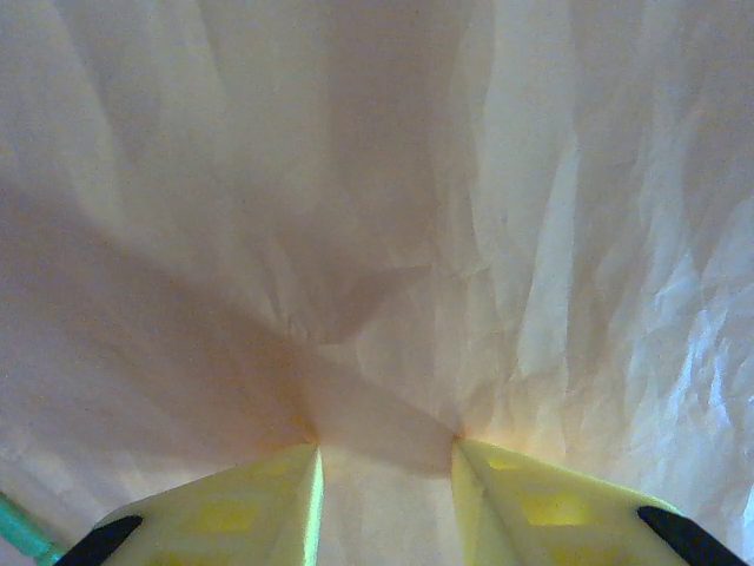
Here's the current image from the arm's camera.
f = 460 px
What's the camera's distance to the paper @ (389, 236)?
70 millimetres

